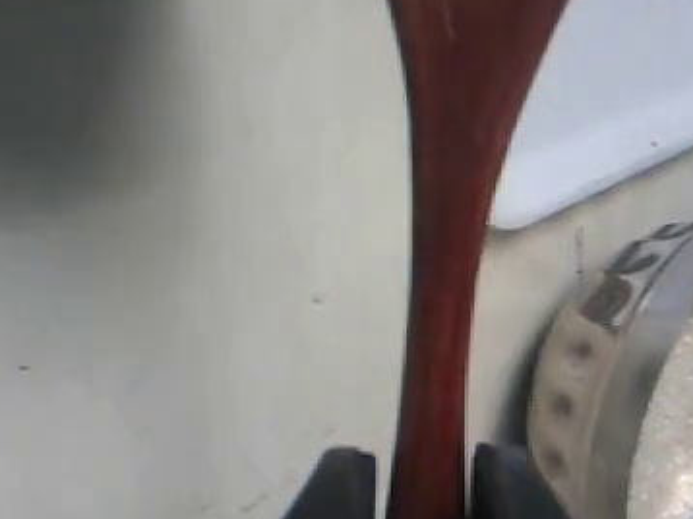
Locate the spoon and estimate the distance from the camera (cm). (x=438, y=225), 9.8 cm
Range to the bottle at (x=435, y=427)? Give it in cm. bottle not visible
